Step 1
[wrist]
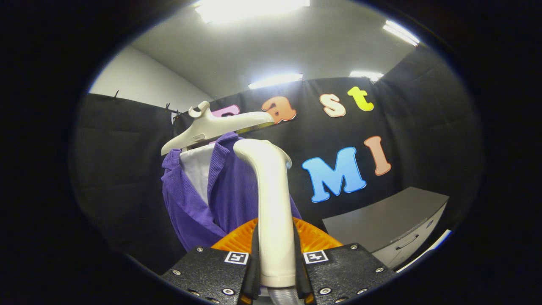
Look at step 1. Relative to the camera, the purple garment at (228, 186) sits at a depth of 29 cm.
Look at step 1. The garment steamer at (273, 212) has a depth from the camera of 11 cm.
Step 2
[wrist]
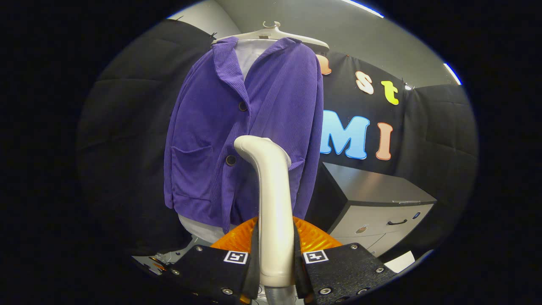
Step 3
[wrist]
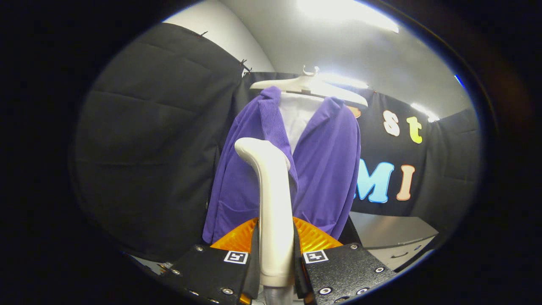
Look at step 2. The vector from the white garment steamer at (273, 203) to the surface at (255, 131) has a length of 18 cm.
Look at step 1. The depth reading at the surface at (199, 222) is 26 cm.
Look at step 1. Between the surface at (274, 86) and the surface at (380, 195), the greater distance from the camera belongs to the surface at (274, 86).
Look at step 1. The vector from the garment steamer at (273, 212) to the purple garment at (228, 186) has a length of 20 cm.
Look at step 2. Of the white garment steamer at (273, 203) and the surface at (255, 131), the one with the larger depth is the surface at (255, 131).
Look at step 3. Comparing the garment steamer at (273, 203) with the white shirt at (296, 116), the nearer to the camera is the garment steamer.
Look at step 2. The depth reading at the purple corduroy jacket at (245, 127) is 26 cm.
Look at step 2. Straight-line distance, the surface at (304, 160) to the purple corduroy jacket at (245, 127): 14 cm.
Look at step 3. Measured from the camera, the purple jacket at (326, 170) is 31 cm away.
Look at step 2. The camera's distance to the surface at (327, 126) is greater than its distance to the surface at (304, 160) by 48 cm.
